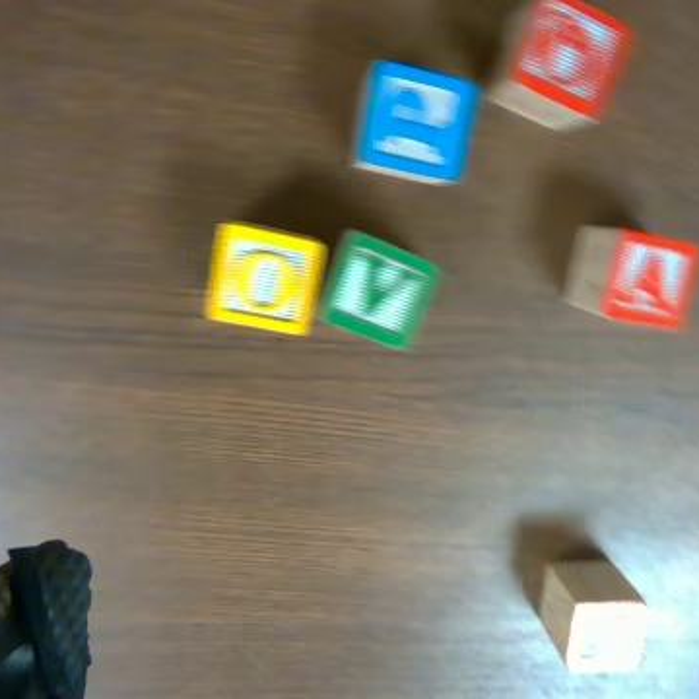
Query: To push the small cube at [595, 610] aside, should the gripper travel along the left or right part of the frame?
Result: right
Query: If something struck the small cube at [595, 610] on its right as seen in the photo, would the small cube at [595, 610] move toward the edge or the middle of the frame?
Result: the middle
